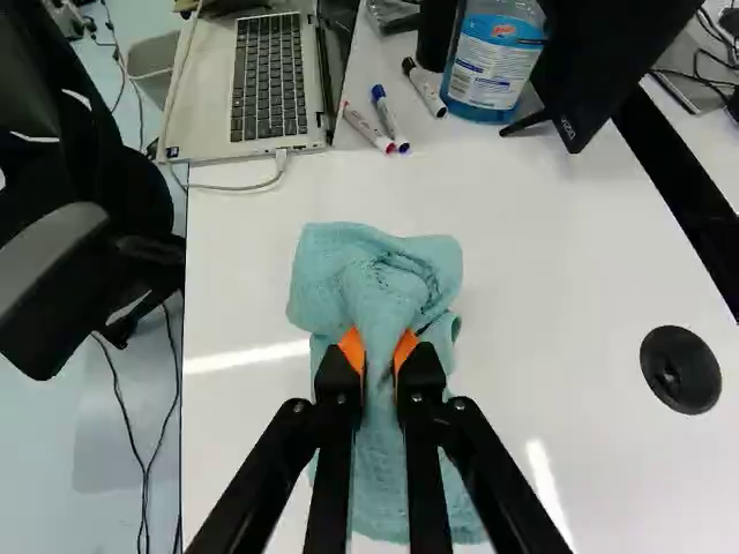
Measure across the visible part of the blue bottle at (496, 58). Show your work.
Real span: about 10.2 cm
Edge pixels: (449, 48), (534, 67)
Span in the image = sqrt((534 - 449)^2 + (67 - 48)^2) = 87 px
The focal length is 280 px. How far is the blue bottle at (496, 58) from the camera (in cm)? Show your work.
Depth = focal length * real span / span in the image = 280 * 10.2 / 87 = 32.8 cm
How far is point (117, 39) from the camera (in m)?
1.67
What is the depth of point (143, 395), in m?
0.99
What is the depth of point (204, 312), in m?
0.29
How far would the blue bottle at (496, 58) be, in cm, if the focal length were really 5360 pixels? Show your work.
Depth = focal length * real span / span in the image = 5360 * 10.2 / 87 = 628.4 cm
